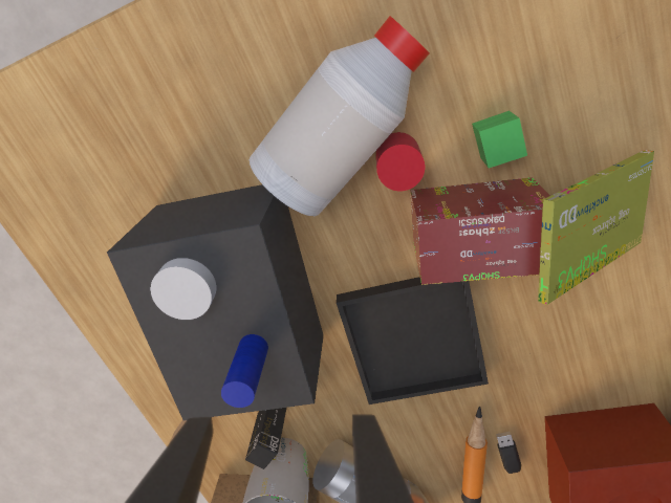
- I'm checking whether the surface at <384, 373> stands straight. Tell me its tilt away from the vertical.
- ~90 degrees
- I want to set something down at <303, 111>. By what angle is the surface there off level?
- ~47 degrees
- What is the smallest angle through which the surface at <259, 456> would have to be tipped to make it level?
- ~0 degrees
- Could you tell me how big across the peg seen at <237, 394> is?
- ~0.7 in
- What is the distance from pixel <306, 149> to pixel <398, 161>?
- ~2.3 in
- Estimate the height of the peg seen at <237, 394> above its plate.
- ~1.7 in
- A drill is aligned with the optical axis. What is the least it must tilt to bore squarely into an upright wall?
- ~64 degrees
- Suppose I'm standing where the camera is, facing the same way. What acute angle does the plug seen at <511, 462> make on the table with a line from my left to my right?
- ~70 degrees
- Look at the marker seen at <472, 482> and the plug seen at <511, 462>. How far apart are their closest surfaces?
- ~0.4 in
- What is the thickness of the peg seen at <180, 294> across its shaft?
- ~1.4 in
